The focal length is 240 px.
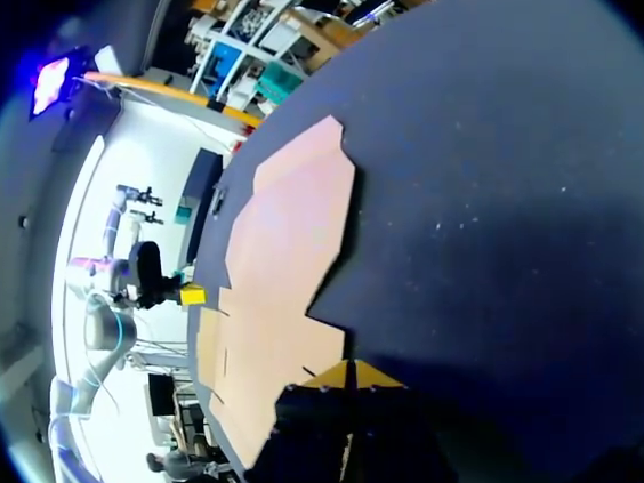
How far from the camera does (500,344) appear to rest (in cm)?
6.5

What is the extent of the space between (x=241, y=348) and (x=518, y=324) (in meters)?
0.269

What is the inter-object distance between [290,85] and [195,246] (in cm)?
204.9

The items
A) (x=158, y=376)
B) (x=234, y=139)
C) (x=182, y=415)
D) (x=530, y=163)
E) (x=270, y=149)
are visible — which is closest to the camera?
(x=530, y=163)

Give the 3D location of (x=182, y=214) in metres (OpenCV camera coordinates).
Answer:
(-1.307, -0.288, 1.955)

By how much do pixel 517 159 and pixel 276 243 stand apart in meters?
0.207

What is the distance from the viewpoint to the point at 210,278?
18.40 inches

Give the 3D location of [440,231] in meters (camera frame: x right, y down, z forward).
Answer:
(0.055, -0.006, 0.103)

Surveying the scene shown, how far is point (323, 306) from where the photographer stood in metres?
0.154

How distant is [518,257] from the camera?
7.0 cm

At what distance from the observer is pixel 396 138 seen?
0.144 metres

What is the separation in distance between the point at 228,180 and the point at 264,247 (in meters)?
0.433

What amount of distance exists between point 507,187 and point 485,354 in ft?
0.236

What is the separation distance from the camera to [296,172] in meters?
0.247

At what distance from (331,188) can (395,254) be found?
0.081 m

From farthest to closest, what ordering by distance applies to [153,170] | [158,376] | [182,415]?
1. [153,170]
2. [158,376]
3. [182,415]

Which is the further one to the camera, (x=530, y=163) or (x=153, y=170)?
(x=153, y=170)

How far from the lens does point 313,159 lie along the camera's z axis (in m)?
0.224

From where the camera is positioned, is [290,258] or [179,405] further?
[179,405]

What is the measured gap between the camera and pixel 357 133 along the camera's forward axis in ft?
0.597

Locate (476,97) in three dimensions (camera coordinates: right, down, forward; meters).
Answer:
(0.087, -0.090, 0.101)

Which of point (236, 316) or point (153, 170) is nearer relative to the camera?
point (236, 316)

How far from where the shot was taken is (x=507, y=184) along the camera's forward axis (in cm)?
8.0
